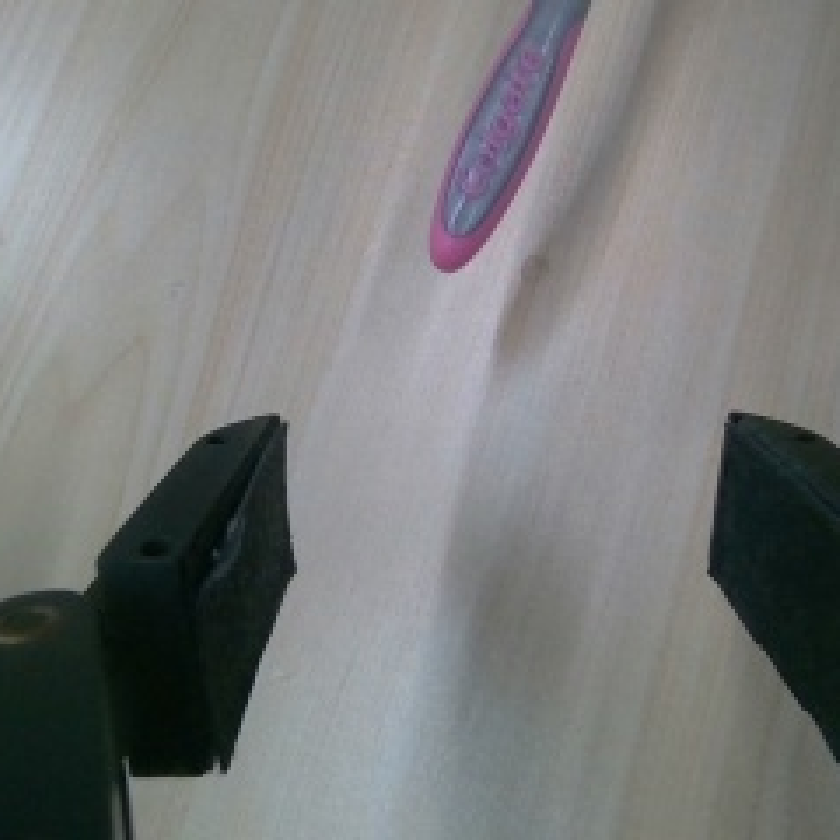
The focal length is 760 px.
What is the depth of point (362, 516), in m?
0.161
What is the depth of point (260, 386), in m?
0.172
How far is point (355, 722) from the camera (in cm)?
15.3
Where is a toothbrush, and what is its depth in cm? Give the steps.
Position in the image: (502, 131)
Endpoints: (472, 116), (535, 145)
Size in pixels = sqrt((535 - 472)^2 + (145 - 116)^2) = 69 px
Real size ≈ 1.2 cm
Distance from the camera = focal length * real size / size in pixels = 760 * 1.2 / 69 = 13.2 cm
